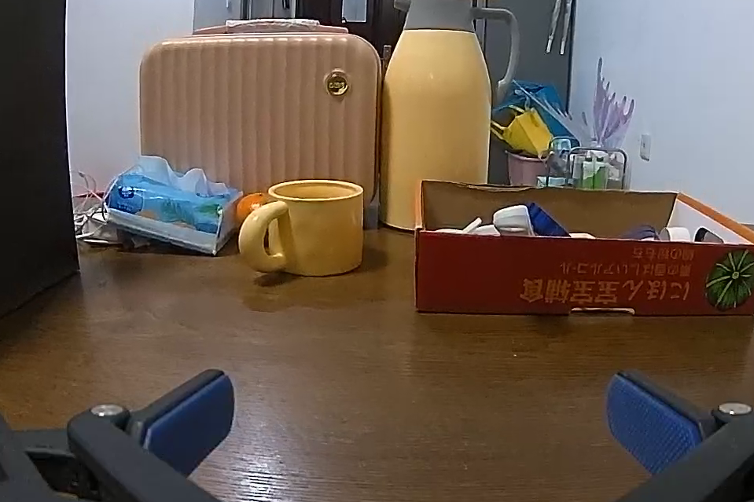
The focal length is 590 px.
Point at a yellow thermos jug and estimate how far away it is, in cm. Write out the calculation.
Pixel: (437, 123)
Edge pixels: (381, 96), (492, 114)
Size in pixels = √((492 - 381)² + (114 - 96)²) = 112 px
True size ≈ 14.1 cm
Distance from the camera = focal length · true size / size in pixels = 590 · 14.1 / 112 = 74.3 cm
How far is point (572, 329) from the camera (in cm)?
46.4
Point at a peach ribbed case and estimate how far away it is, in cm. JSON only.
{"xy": [260, 115], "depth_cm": 68.1}
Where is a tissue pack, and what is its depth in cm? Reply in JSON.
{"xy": [170, 214], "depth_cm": 58.5}
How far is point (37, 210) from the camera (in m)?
0.455
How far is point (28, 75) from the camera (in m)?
0.419
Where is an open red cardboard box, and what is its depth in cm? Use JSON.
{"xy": [590, 284], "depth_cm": 48.0}
